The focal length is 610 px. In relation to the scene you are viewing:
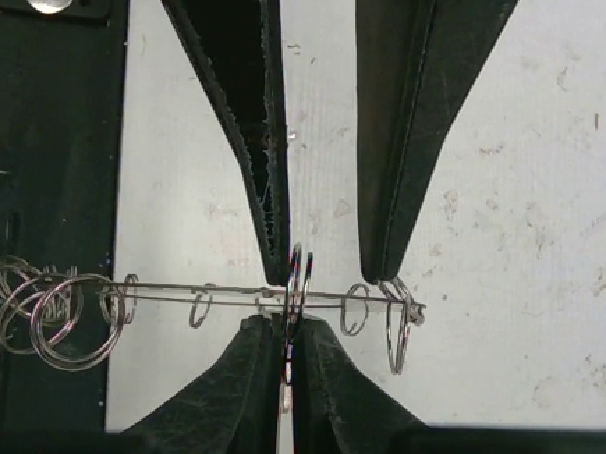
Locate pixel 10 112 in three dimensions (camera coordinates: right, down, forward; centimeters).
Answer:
(-17.6, -6.9, 36.5)

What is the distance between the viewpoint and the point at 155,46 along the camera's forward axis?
1.289ft

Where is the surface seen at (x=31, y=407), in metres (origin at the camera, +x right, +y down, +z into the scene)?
(-0.161, 0.107, 0.351)

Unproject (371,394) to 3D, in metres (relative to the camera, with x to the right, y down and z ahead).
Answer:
(0.011, 0.026, 0.093)

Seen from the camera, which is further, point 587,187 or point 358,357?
point 587,187

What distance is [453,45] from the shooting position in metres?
0.100

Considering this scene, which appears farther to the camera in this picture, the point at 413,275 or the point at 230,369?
the point at 413,275

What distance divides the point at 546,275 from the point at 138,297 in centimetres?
28.9

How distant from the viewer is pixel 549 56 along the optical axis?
461 mm

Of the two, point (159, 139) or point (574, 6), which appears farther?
point (574, 6)

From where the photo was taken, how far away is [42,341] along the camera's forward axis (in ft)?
1.165

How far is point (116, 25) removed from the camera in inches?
15.23

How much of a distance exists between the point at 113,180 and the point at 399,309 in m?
0.206

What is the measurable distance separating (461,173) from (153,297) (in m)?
0.230

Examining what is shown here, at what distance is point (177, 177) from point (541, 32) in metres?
0.293

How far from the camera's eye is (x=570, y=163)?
456mm

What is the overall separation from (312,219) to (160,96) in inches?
4.96

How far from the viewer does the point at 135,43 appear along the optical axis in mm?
390

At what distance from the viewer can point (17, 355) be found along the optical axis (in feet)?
1.156

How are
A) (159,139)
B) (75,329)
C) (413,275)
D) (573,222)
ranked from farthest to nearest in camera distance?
(573,222) → (413,275) → (159,139) → (75,329)

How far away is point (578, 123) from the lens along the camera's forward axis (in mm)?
462

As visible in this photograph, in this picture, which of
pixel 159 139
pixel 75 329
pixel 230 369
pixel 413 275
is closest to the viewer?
pixel 230 369
